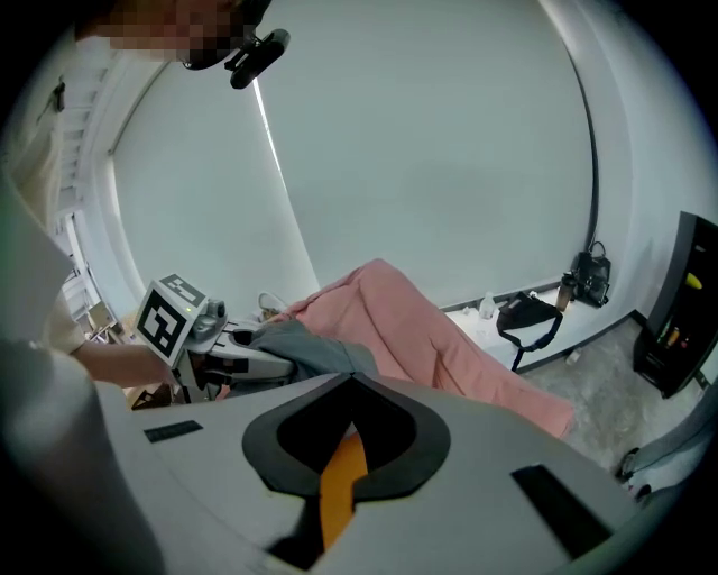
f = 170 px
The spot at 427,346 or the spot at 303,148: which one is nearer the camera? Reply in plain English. The spot at 427,346, I think.
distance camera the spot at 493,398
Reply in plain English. Somewhere near 30.8 centimetres.
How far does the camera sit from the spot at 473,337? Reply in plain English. Maybe 69.4 centimetres.
